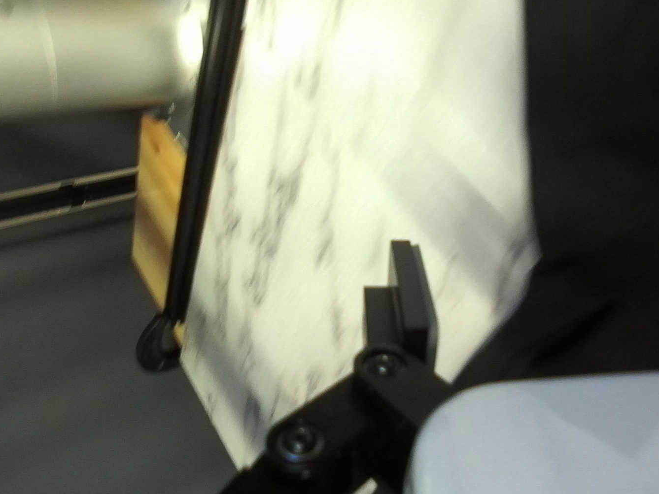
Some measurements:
Between pixel (x=55, y=278) and pixel (x=143, y=423), what's closest to the camera?
=> Pixel (x=143, y=423)
What is the depth value of pixel (x=657, y=493), in centimeters? Round it. Write numbers in words.
=> Six centimetres
I need to know which of pixel (x=452, y=457) and pixel (x=236, y=13) is farther from the camera.
=> Pixel (x=236, y=13)
Pixel (x=653, y=255) is how far from the camera, in centimeters? Round it. Write numbers in words.
=> Eighteen centimetres
How far is pixel (x=54, y=345) from where the picture was taken, in centimeters? Round it. Write numbers in words.
=> Seventy-four centimetres
Checking: how far is pixel (x=236, y=13) from pixel (x=657, y=493), in centimeters? Round it. Write numbers in words.
=> Thirty-nine centimetres
